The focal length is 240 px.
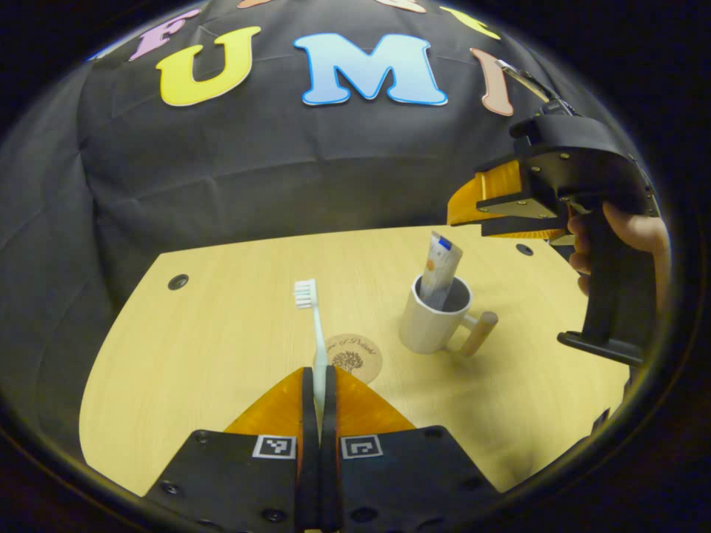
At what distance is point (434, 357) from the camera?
0.313 metres

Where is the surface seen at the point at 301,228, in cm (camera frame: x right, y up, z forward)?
(-16.0, 13.0, 68.0)

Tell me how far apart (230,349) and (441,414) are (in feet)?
1.067

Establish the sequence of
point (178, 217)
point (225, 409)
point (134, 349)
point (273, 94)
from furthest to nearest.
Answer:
point (178, 217) → point (273, 94) → point (134, 349) → point (225, 409)

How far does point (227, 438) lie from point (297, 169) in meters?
0.666

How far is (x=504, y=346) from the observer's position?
1.049 ft

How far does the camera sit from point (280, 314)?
1.215 feet

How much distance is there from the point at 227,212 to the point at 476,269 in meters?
0.693

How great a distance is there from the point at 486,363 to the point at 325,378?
30.9 centimetres

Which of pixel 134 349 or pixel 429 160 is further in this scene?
pixel 429 160

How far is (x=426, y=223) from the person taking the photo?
0.721m

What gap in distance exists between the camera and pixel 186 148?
0.462 meters

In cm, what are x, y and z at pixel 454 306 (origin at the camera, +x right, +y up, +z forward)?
(14.3, -6.3, 31.1)

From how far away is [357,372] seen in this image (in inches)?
11.39

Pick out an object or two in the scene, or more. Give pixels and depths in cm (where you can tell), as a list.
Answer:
- table [200,355]: 28.3 cm
- toothpaste [440,267]: 25.0 cm
- white cup [435,325]: 26.7 cm
- round cork coaster [357,356]: 30.9 cm
- toothbrush [321,355]

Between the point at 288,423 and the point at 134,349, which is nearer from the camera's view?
the point at 288,423

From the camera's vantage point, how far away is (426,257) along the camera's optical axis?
520mm

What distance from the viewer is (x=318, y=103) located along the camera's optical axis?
494mm
